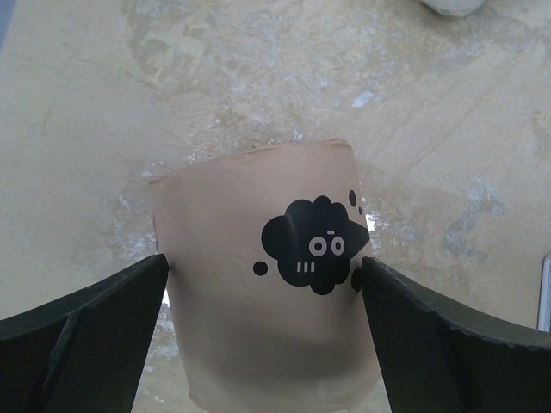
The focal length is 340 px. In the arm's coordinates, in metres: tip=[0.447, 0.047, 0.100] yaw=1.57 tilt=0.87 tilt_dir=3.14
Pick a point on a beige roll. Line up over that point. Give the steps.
Beige roll: pixel (263, 236)
Where the gripper would land: (262, 264)
Error right in the image: about 0.000 m
Error up in the image: about 0.013 m
Image right, in the arm's axes = (cos(yaw), sin(yaw)) = (cos(1.57), sin(1.57)) = (0.001, 1.000)
Image up, in the arm's axes = (-sin(yaw), cos(yaw)) = (-1.000, 0.001)
Move = error right * image right + error up * image up = 0.000 * (0.001, 1.000) + 0.013 * (-1.000, 0.001) = (-0.013, 0.000) m
New position = tip + move = (0.447, 0.047) + (-0.013, 0.000) = (0.434, 0.047) m
Distance to move = sqrt((-0.013)^2 + 0.000^2) = 0.013 m
Lined up to begin with (within 0.02 m)? 0.013 < 0.02, so yes
